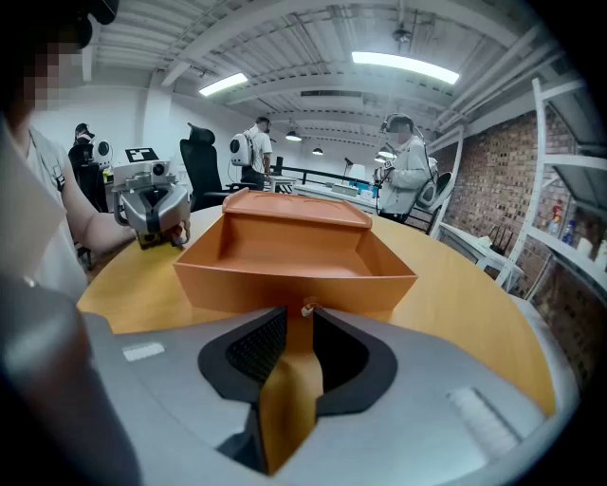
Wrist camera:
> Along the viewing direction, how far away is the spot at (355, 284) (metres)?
0.126 m
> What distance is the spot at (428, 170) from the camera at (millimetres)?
648 mm
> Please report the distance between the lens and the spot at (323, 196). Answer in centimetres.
125.5 cm
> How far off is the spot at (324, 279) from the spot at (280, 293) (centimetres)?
4.3 cm
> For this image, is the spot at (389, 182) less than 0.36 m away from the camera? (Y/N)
N
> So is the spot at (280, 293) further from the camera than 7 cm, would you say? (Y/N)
Y
